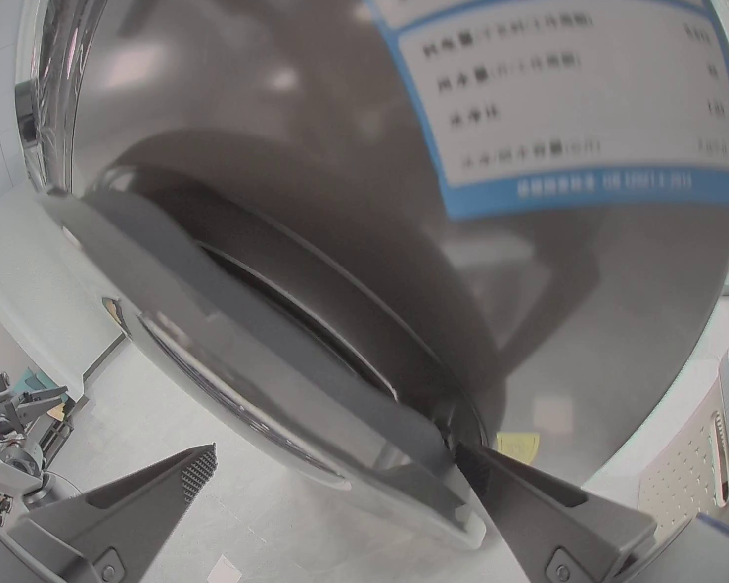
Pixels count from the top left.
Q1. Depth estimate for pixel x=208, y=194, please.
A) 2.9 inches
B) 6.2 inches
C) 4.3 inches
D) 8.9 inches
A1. A

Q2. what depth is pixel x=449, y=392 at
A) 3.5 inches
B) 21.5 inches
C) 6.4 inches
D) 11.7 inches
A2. A

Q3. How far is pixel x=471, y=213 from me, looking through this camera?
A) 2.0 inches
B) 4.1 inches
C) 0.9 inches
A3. A

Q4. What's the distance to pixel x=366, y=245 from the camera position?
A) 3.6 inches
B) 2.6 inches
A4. B

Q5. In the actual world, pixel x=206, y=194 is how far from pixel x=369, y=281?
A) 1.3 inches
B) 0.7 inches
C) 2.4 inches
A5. C

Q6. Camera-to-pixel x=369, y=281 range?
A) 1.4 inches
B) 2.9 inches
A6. B

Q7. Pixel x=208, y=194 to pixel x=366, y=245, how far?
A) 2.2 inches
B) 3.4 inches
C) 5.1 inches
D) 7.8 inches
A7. A

